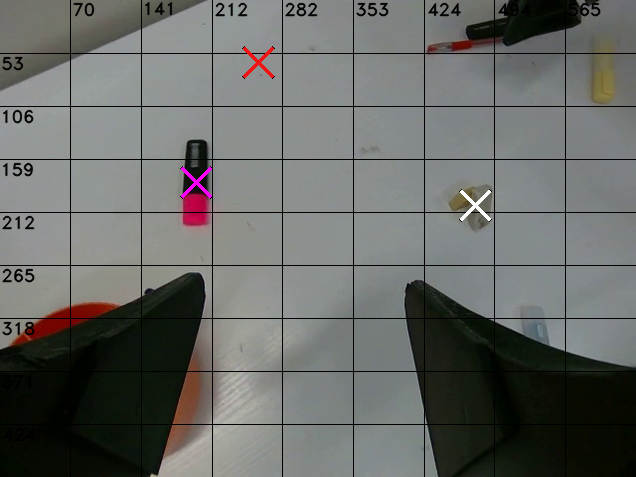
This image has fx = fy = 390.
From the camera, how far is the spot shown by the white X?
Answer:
17.2 inches
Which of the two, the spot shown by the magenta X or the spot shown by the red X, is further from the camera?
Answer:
The spot shown by the red X
